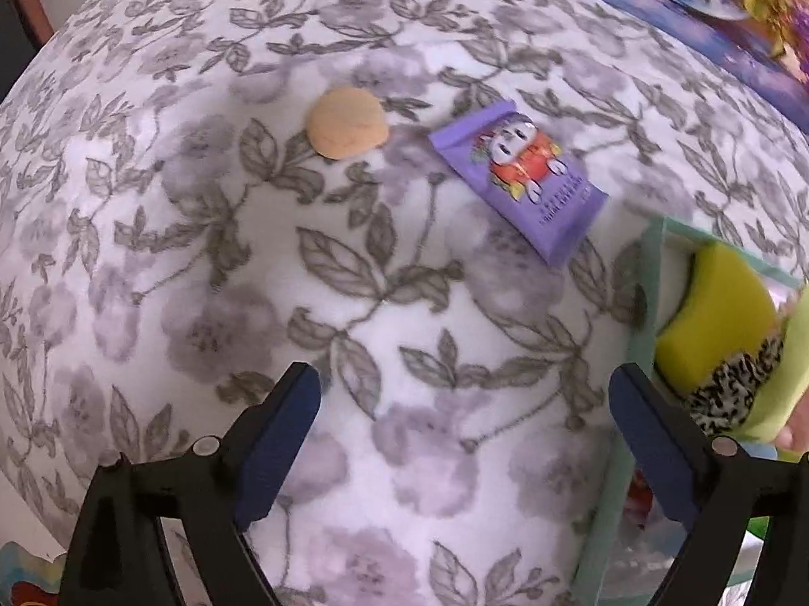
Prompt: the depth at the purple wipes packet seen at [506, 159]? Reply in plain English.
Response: The purple wipes packet seen at [506, 159] has a depth from the camera of 0.203 meters.

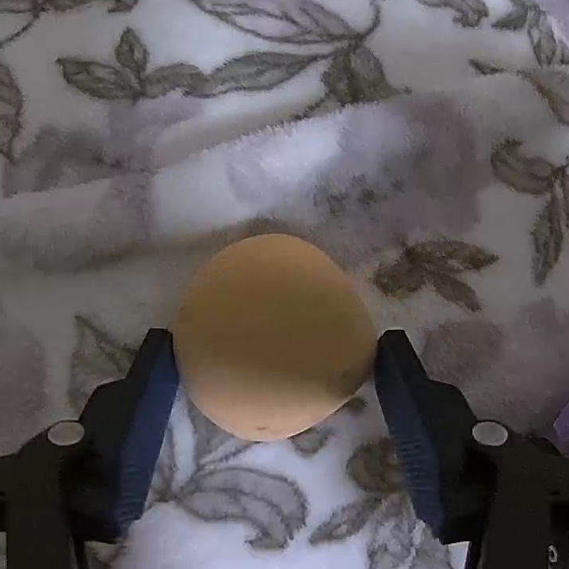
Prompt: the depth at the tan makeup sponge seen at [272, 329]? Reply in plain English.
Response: The tan makeup sponge seen at [272, 329] has a depth from the camera of 0.114 meters.

